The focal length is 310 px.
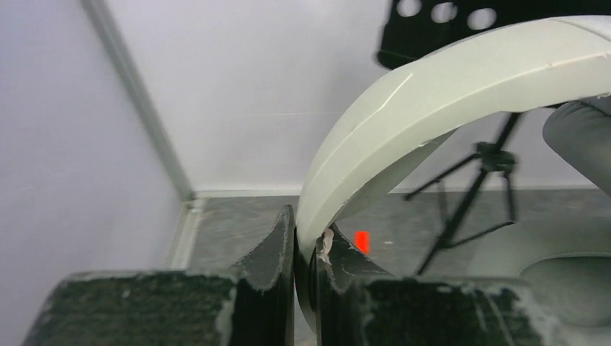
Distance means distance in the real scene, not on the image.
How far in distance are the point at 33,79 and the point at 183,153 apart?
1.203ft

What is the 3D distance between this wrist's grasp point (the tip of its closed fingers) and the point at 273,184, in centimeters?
70.4

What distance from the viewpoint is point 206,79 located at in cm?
62.9

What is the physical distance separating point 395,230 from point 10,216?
2.259 feet

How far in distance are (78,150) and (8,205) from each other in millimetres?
133

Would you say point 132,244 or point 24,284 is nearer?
point 24,284

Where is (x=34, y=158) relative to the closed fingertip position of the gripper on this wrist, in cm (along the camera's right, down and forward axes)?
(-37.0, -3.9, 26.7)

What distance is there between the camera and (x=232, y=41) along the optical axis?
573 mm

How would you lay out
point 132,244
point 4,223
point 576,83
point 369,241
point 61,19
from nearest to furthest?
point 576,83 → point 4,223 → point 61,19 → point 132,244 → point 369,241

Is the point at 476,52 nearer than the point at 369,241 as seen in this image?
Yes

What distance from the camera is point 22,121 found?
399 mm

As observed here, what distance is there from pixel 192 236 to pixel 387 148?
0.756 m

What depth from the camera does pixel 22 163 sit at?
39.9 centimetres

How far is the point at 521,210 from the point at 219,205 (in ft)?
2.526

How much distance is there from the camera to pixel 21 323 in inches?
15.63

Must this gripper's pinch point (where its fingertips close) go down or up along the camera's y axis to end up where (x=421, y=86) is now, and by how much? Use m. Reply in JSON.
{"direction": "up", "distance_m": 0.042}

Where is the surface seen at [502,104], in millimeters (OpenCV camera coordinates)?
(45, -16, 72)

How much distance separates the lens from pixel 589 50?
0.067 m

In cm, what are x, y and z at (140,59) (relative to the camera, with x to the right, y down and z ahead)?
(-32.9, -22.1, 59.6)

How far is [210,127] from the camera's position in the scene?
71.4 cm

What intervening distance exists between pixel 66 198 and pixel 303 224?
518 mm

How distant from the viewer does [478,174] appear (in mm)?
501

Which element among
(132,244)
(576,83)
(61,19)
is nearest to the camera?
(576,83)

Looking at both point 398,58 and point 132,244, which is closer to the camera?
point 398,58

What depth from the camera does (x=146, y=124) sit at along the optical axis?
67.6 cm

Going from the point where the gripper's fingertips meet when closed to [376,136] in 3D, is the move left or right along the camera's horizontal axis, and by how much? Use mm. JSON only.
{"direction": "right", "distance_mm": 20}

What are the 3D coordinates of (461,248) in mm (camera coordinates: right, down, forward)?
(346, 170, 710)
